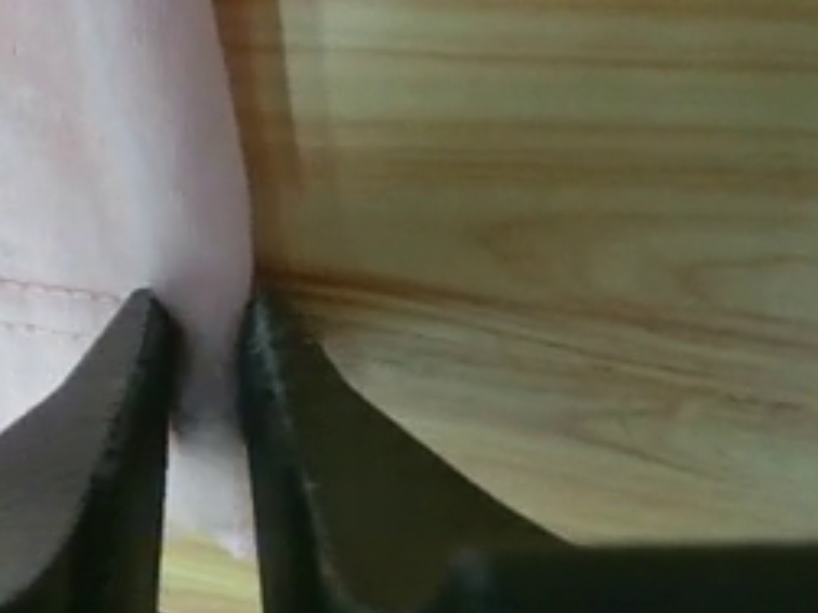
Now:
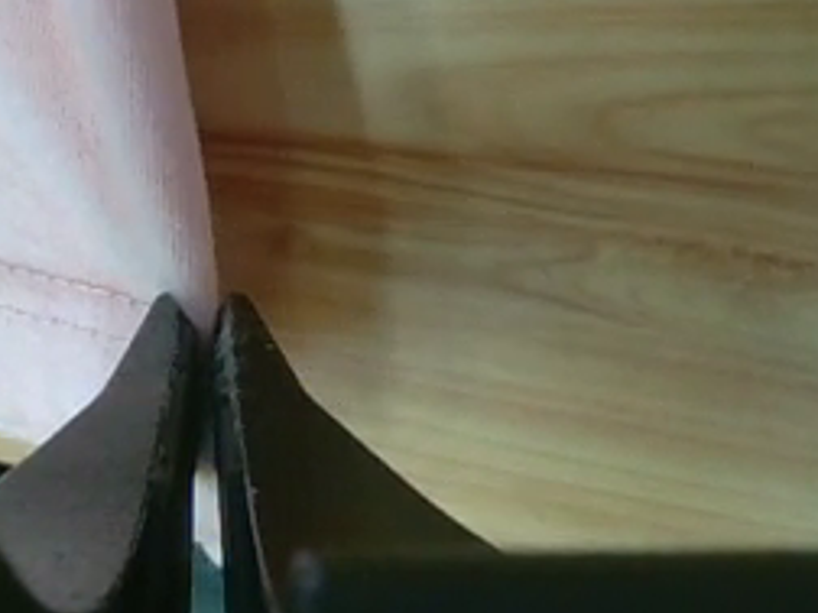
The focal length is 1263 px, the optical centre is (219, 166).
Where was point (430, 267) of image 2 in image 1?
[497, 412]
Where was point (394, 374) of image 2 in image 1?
hidden
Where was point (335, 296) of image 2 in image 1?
hidden
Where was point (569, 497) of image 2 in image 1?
out of view
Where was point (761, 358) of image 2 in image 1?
out of view
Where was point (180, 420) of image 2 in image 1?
on the gripper
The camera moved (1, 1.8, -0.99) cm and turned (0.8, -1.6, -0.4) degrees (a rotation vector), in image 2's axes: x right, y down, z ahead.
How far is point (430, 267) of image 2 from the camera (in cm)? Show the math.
In image 1: (497, 412)
Lens distortion: small
With the camera's turn undone = (497, 412) rotated by (-0.8, 1.6, 0.4) degrees = (533, 434)
Shift in y = 434 - 267 = 167 px
Pixels from centre = 434 - 166 = 268 px
Depth = (focal length * move down - pixels from centre * move ahead) / shift = (1263 * 1.8 - 268 * (-0.99)) / 167 = (2273.4 - (-265.32)) / 167 = 2538.72 / 167 = 15.2 cm
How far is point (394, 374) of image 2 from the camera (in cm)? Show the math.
In image 1: hidden, so can't triangulate
Depth ~ 16.2 cm
